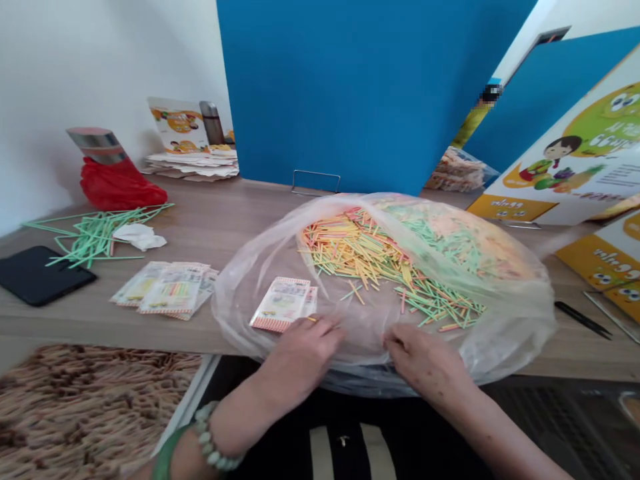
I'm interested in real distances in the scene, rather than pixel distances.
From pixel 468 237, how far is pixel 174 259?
2.179 feet

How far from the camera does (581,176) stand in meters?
0.54

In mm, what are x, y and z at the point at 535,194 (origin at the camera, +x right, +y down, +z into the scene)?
(662, -187, 606)

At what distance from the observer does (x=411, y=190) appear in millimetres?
672

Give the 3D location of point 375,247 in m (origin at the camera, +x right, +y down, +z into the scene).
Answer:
(0.123, 0.021, 0.455)

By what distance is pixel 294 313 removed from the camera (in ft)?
1.10

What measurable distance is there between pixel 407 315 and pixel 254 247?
332 mm

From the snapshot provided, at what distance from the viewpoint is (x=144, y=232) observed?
0.45 metres

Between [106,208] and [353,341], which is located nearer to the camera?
[353,341]

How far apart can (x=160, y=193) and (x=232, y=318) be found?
0.45 metres

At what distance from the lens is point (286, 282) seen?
0.38m

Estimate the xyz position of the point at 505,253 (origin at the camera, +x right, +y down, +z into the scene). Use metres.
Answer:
(0.465, 0.044, 0.499)

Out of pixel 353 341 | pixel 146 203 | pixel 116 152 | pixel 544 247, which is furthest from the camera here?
pixel 544 247

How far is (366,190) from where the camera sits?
68.7 cm

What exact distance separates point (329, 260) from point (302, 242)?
3.29 inches

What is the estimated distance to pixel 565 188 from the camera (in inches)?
22.84

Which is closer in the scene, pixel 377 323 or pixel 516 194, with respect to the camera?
pixel 377 323

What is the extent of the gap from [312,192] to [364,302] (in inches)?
19.44

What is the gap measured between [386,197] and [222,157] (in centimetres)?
60.9

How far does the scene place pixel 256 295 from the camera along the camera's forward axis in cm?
36.9

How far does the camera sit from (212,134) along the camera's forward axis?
0.89 metres

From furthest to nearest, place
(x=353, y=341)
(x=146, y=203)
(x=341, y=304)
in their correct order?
(x=146, y=203) > (x=341, y=304) > (x=353, y=341)

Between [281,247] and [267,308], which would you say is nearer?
[267,308]
